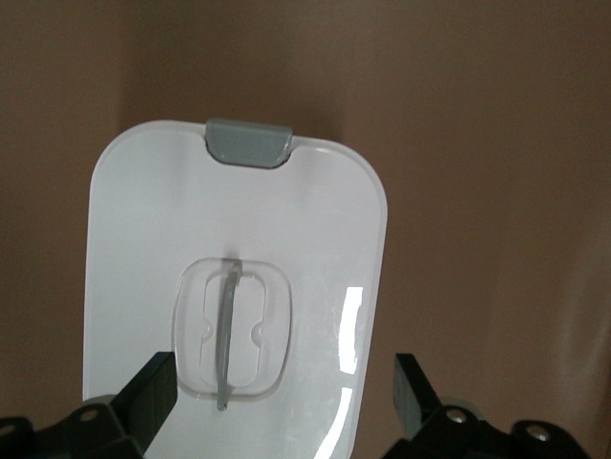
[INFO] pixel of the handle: [227, 325]
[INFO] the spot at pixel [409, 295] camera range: 18.7 inches
